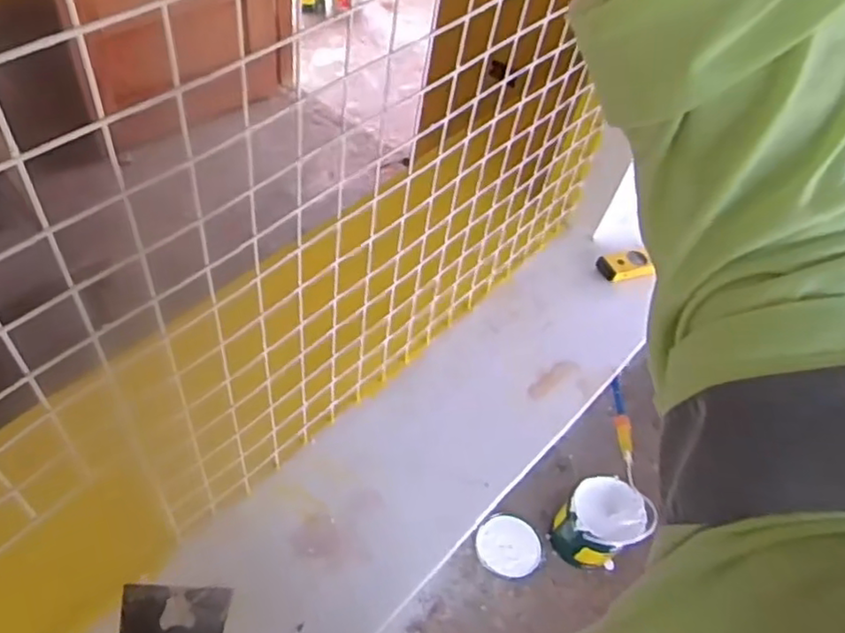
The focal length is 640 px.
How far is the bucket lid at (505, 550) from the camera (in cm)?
170.8
